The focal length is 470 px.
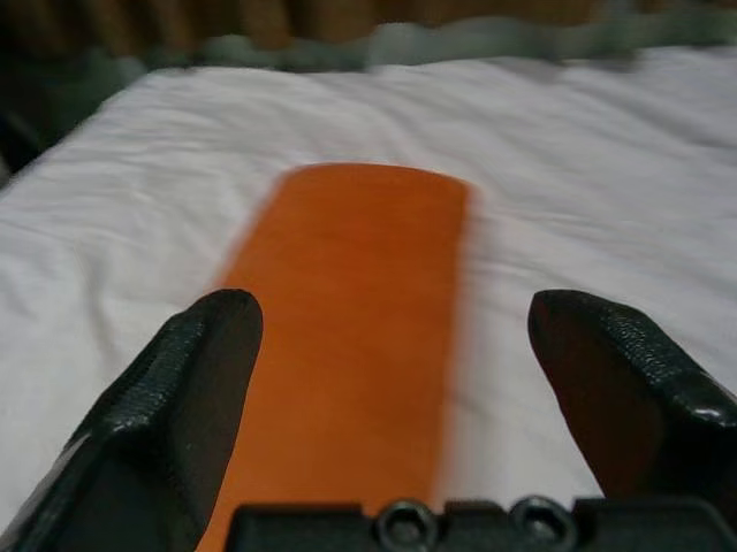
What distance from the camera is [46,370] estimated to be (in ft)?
1.395

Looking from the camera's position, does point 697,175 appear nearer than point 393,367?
No

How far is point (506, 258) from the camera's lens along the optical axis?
49.3 centimetres

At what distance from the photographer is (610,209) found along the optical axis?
536 millimetres

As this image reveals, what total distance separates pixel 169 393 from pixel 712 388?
2.87 inches

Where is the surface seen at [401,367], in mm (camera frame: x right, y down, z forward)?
(21, 59, 290)

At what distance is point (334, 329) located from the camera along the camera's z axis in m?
0.300

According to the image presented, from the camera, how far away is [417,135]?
28.35 inches

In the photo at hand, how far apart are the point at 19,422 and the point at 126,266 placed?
0.638 feet

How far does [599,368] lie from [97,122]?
3.310 ft

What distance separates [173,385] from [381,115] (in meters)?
0.769

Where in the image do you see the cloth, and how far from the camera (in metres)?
[346, 311], 0.313 metres

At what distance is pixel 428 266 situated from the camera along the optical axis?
1.205 ft

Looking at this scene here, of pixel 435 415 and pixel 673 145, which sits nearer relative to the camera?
pixel 435 415

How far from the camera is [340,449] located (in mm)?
243

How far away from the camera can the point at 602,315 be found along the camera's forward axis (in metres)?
0.079

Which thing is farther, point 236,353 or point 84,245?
point 84,245

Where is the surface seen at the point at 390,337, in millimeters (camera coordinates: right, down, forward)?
(15, 42, 303)
